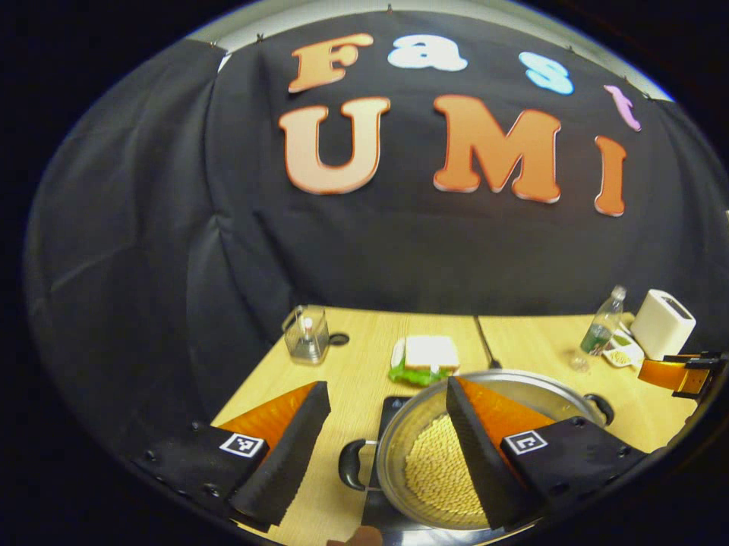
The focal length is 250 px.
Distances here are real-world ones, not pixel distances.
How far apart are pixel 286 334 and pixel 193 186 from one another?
0.603 m

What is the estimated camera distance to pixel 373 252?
2.213 ft

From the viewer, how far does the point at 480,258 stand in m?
0.595

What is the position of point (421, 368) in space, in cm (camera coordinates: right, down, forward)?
(10.1, 19.7, 40.2)

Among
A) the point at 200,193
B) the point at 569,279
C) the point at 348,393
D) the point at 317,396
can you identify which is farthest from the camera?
the point at 200,193

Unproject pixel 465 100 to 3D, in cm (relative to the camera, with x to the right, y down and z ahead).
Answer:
(26.1, -53.4, 45.2)

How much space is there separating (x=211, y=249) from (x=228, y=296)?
184 millimetres

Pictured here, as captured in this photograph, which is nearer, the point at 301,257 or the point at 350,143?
the point at 350,143

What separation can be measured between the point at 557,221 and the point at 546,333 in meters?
0.349

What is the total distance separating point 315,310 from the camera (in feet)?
1.683

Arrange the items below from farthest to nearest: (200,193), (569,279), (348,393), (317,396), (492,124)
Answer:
(200,193) → (569,279) → (492,124) → (348,393) → (317,396)

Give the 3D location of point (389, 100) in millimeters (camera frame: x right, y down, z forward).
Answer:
(59, -543, 508)

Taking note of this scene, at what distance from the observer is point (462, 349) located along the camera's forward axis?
491 millimetres

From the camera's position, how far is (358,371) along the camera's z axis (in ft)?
1.481

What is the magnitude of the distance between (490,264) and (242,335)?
830 mm

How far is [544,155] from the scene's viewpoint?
0.441m

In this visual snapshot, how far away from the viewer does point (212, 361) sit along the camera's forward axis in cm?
60.2

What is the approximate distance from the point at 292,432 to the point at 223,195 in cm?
81.0

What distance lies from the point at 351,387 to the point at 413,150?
2.084 ft

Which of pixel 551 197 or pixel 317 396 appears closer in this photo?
pixel 317 396

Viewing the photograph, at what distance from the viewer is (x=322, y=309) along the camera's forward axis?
20.12 inches

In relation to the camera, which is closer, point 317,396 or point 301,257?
point 317,396

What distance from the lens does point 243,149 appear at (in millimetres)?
647
